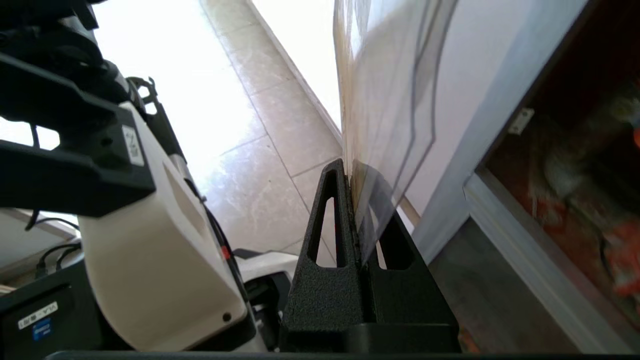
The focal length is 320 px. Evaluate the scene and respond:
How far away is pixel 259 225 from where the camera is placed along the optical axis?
4.663ft

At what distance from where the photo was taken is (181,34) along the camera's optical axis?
2082 millimetres

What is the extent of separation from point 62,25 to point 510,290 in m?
0.718

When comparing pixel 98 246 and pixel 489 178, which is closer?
pixel 98 246

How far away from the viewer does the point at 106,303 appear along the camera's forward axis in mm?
238

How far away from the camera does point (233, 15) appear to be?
84.41 inches

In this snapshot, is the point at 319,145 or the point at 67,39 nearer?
the point at 67,39

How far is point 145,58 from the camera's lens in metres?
2.004

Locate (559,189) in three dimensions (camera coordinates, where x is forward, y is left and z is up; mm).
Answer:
(394, -291, -13)

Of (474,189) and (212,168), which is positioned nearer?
(474,189)

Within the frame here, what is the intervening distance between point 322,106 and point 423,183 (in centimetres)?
75.3

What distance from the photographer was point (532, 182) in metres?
0.424

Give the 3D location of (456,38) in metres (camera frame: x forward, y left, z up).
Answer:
(0.641, -0.267, 0.279)

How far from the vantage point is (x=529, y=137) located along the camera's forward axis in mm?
410

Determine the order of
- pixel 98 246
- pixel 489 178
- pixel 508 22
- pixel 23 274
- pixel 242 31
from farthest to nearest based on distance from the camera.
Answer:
pixel 242 31
pixel 23 274
pixel 508 22
pixel 489 178
pixel 98 246

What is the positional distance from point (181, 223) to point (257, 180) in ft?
4.208

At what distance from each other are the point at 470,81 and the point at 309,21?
2.707 feet

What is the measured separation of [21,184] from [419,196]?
104.1cm

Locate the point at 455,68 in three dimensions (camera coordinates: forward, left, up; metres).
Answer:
(0.680, -0.281, 0.232)

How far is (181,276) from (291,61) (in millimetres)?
1674

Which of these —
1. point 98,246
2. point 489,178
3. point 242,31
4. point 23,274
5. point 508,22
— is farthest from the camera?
point 242,31

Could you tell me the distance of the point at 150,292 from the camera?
0.838 ft

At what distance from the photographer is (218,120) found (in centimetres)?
172.5
